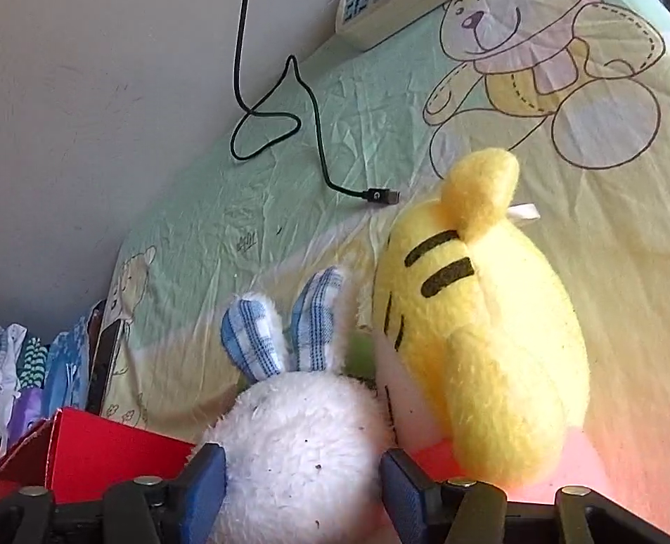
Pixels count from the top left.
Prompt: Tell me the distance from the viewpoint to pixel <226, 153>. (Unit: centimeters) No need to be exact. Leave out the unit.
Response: 61

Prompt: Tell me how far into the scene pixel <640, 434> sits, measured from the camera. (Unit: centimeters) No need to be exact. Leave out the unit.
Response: 17

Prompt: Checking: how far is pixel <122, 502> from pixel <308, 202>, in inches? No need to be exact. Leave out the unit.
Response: 14

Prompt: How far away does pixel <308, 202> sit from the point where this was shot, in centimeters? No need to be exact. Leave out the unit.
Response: 43

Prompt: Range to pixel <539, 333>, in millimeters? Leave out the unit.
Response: 136

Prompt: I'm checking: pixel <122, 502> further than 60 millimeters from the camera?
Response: yes

